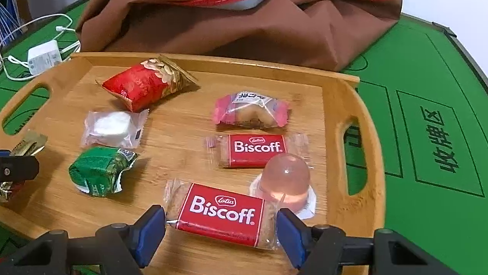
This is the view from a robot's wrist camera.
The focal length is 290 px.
**Starting from the centre of the picture, which direction leads away from the red packet located at (144, 84), left or right?
A. right B. left**
A.

**If a scanner read this picture from top to bottom, which of the red packet located at (144, 84) or the Biscoff biscuit would get scanned last?
A. the red packet B. the Biscoff biscuit**
B.

**If the red packet located at (144, 84) is to end up where the pink jelly cup is now, must it go right or left in the camera view?
A. left B. right**
B.

**Seen from the camera, which direction should I sweep my arm to get from the green packet located at (99, 169) over to the pink jelly cup: right or left?
A. left B. right**
B.

